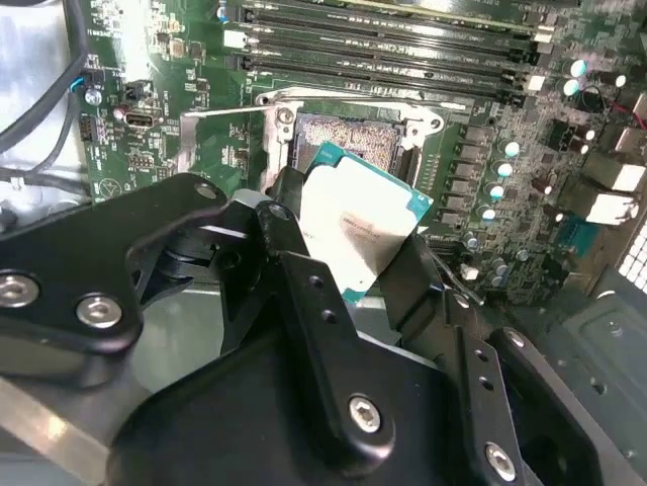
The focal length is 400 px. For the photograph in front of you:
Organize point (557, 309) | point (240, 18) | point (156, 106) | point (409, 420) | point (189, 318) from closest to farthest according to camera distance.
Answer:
point (409, 420)
point (240, 18)
point (156, 106)
point (189, 318)
point (557, 309)

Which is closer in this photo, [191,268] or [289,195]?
[191,268]

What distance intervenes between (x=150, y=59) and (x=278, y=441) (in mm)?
202

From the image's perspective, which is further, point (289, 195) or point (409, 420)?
point (289, 195)

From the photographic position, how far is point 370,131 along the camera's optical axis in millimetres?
220

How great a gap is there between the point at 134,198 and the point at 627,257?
0.257 m

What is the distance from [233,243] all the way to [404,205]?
0.065m

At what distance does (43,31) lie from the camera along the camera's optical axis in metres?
0.202

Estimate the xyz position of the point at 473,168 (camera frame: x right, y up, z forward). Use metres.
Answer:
(0.089, 0.043, 0.235)

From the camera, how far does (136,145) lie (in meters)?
0.220

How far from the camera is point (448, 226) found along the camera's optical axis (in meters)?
0.254

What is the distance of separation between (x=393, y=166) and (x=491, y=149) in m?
0.058

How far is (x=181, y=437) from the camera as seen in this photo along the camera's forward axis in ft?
0.179

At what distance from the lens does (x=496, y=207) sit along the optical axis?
0.250 metres

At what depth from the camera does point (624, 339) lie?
204mm

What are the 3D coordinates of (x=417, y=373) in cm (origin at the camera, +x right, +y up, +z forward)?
(2.1, -2.9, 8.7)

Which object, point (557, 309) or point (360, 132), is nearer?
point (360, 132)

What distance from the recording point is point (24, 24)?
7.89 inches

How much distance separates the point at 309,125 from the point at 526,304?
203 mm

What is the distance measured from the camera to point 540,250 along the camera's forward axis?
26.8 centimetres

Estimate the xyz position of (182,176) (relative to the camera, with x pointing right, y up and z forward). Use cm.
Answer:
(-3.6, 1.7, 10.4)

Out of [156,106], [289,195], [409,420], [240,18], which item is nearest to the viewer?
[409,420]

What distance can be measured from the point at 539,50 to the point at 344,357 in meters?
0.200
